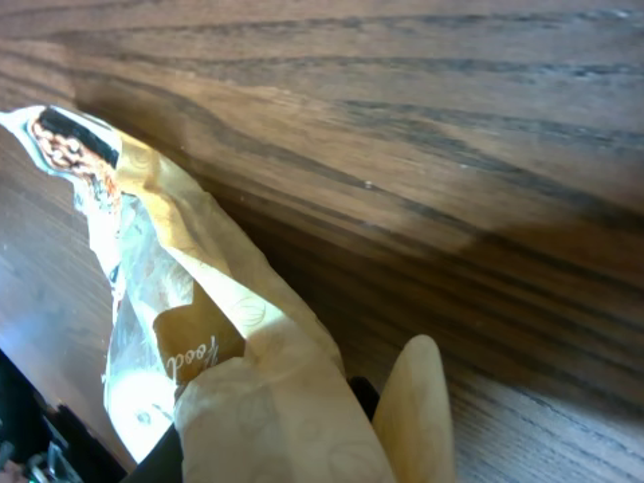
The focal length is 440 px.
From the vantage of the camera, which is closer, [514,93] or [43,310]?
[514,93]

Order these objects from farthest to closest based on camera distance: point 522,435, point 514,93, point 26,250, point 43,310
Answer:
point 43,310 > point 26,250 > point 522,435 > point 514,93

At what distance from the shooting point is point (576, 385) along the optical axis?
77mm

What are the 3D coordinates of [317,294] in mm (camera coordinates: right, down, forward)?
(-1, 13, 109)

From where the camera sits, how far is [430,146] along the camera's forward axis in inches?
2.93

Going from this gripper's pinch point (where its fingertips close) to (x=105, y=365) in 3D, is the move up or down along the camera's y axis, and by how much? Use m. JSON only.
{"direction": "down", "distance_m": 0.044}

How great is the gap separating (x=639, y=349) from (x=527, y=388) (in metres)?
0.021

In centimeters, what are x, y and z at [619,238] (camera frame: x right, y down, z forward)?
(4.2, 0.0, 6.3)

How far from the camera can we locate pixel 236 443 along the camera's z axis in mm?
64

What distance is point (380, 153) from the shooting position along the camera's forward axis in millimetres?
81

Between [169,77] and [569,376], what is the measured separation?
10.8 centimetres

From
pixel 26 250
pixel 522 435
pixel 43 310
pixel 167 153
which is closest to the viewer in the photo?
pixel 522 435

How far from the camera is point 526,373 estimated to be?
0.270 feet

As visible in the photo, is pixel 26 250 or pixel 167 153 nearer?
pixel 167 153

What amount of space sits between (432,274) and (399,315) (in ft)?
0.049

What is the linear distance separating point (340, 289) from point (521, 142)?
0.171 ft

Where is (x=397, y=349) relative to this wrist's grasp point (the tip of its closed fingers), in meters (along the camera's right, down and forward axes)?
(0.022, -0.010, 0.005)

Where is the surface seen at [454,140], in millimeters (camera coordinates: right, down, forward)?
(21, -16, 71)

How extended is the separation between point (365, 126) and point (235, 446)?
58mm

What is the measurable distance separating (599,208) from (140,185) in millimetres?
94

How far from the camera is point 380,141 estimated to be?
3.13 inches

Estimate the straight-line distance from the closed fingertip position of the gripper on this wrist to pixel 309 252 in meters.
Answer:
0.033

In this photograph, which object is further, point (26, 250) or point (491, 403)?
point (26, 250)

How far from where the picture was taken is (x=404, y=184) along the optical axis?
0.081 meters

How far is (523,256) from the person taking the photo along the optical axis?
73 millimetres

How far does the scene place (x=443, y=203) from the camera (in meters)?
0.077

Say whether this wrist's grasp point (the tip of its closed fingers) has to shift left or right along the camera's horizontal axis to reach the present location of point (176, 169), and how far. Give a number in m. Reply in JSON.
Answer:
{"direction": "left", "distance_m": 0.034}
